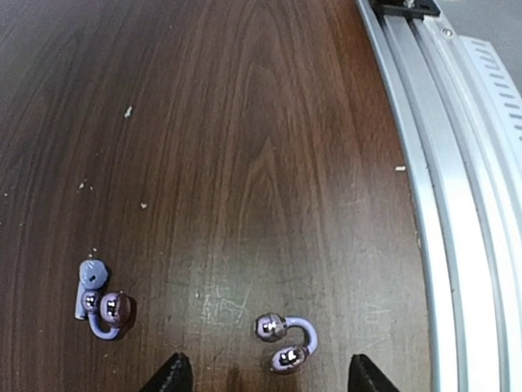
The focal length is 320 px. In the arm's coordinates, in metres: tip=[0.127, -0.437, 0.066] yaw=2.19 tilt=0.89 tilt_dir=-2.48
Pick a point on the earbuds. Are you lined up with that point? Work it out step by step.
Earbuds: at (289, 359)
Spot straight below the gripper: (274, 367)
Offset right in the image ~ 0.007 m
Offset up in the image ~ 0.003 m
Image right, in the arm's axes = (cos(yaw), sin(yaw)) = (cos(2.19), sin(2.19)) = (-0.580, 0.814)
Image up, in the arm's axes = (-sin(yaw), cos(yaw)) = (-0.814, -0.580)
Move = offset right * image right + offset up * image up = 0.007 * (-0.580, 0.814) + 0.003 * (-0.814, -0.580) = (-0.007, 0.004) m
Target = tip + move = (0.127, -0.437) + (-0.007, 0.004) = (0.120, -0.433) m
Length of the move = sqrt((-0.007)**2 + 0.004**2) = 0.008 m
Lined up (within 0.02 m)? 0.008 < 0.02, so yes
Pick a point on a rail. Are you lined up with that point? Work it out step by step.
Rail: at (431, 156)
Spot straight below the gripper: (274, 367)
Offset right in the image ~ 0.100 m
Offset up in the image ~ 0.116 m
Image right, in the arm's axes = (cos(yaw), sin(yaw)) = (cos(2.19), sin(2.19)) = (-0.580, 0.814)
Image up, in the arm's axes = (-sin(yaw), cos(yaw)) = (-0.814, -0.580)
Move = offset right * image right + offset up * image up = 0.100 * (-0.580, 0.814) + 0.116 * (-0.814, -0.580) = (-0.152, 0.014) m
Target = tip + move = (0.127, -0.437) + (-0.152, 0.014) = (-0.025, -0.423) m
Length of the move = sqrt((-0.152)**2 + 0.014**2) = 0.153 m
Lined up (within 0.02 m)? 0.153 >= 0.02, so no
